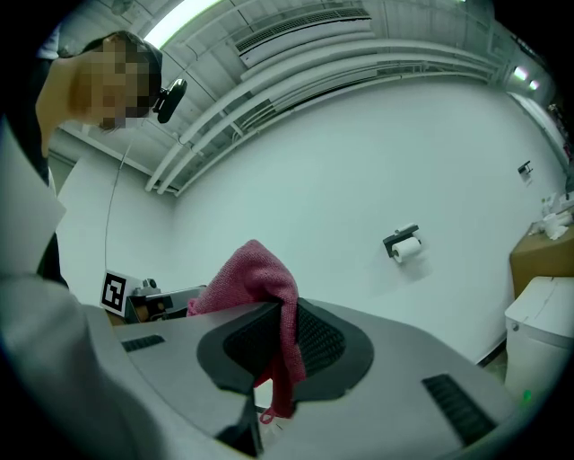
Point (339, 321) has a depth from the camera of 0.06 m.
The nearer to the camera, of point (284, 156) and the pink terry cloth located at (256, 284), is the pink terry cloth located at (256, 284).
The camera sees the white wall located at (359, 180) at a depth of 0.75 m.
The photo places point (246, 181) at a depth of 1.16 m.
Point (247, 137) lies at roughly 1.24 m from the camera.
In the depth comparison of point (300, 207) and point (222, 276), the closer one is point (222, 276).
